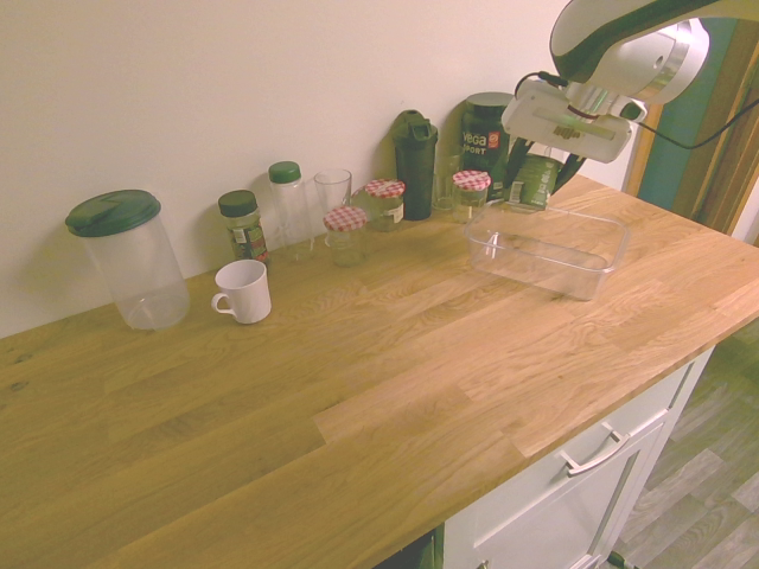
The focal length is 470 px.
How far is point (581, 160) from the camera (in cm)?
75.6
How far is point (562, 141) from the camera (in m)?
0.72
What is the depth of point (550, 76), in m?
0.67
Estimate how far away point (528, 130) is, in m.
0.71
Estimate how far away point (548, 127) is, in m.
0.71
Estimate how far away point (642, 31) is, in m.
0.46
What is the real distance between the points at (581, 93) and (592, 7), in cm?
16.6
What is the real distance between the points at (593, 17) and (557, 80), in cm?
17.6
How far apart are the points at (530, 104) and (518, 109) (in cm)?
1.7
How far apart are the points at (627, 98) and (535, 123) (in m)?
0.12
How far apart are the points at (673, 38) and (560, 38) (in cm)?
11.8
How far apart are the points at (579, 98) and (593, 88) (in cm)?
2.2
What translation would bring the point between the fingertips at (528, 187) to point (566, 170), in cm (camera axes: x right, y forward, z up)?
4.9, -4.2, 2.1
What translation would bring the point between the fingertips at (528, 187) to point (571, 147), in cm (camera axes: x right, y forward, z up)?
4.2, -8.0, 4.7
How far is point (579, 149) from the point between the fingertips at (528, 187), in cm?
10.5
